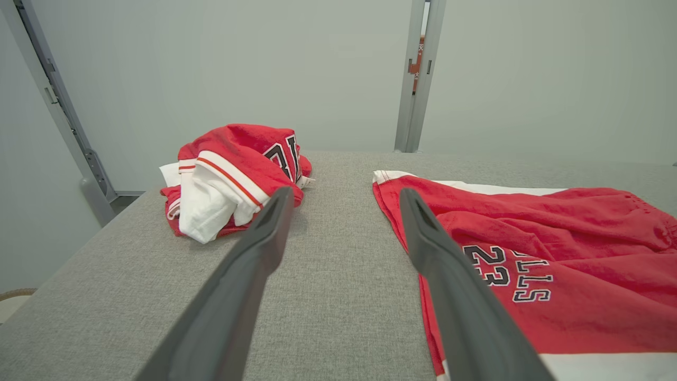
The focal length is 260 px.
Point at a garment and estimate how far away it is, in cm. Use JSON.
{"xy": [243, 160], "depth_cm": 25.7}
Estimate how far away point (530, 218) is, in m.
0.258
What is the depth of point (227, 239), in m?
0.275
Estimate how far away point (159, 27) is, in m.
0.635
